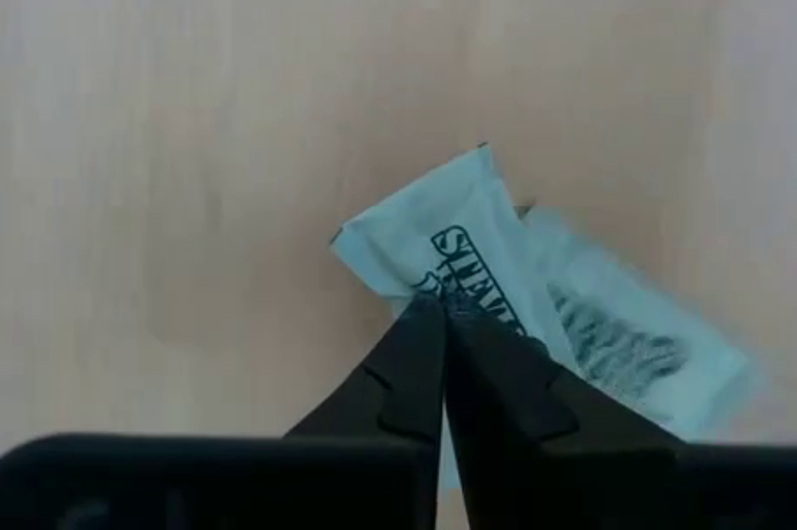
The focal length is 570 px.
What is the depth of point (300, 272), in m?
0.124
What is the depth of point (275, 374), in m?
0.126
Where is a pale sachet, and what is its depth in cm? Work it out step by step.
Pixel: (658, 360)
Edges: (538, 272), (730, 412)
Size in the image = √((730 - 538)² + (412 - 272)²) = 238 px
Physical size ≈ 5.3 cm
Distance = focal length · physical size / size in the image = 570 · 5.3 / 238 = 12.7 cm
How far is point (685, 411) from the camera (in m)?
0.123
